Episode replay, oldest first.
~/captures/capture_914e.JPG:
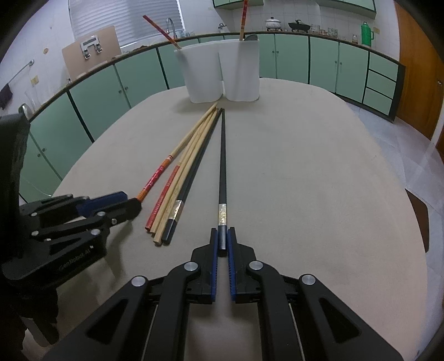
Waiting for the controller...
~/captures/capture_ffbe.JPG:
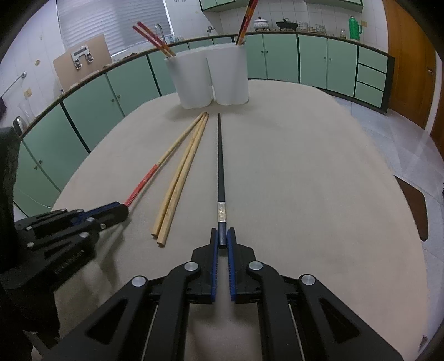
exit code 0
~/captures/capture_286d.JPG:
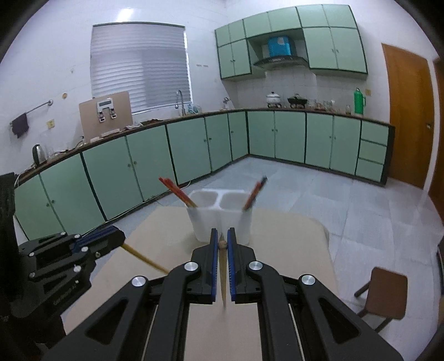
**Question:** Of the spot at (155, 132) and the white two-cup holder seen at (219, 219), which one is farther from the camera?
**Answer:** The spot at (155, 132).

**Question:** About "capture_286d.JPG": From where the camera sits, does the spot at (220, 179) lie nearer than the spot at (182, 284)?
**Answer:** No.

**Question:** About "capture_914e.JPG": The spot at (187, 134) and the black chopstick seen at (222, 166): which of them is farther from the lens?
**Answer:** The spot at (187, 134).

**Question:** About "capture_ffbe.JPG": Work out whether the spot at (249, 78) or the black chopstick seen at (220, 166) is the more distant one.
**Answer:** The spot at (249, 78).

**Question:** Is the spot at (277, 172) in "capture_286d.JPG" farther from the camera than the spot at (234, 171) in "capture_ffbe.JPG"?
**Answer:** Yes.

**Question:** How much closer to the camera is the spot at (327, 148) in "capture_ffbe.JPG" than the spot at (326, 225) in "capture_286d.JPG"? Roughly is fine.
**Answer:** 91 centimeters.

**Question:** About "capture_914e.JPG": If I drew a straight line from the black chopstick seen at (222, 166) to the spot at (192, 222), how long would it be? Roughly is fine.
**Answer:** Roughly 6 centimeters.

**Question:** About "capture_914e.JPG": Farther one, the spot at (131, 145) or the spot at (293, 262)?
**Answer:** The spot at (131, 145).

